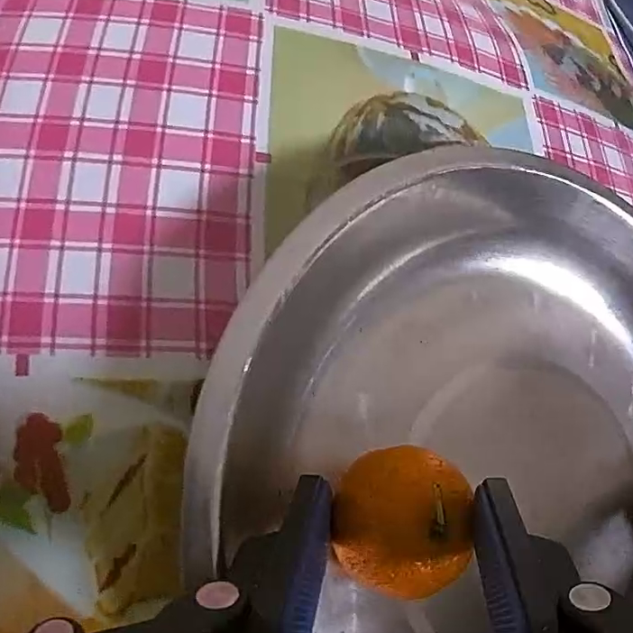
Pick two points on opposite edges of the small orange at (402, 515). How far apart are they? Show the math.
True size: about 3.6 cm
Edge pixels: (402, 444), (402, 598)
Apparent size = 598 - 444 = 154 px
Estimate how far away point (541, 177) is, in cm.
17.4
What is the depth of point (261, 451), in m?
0.12
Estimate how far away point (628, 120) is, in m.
0.27
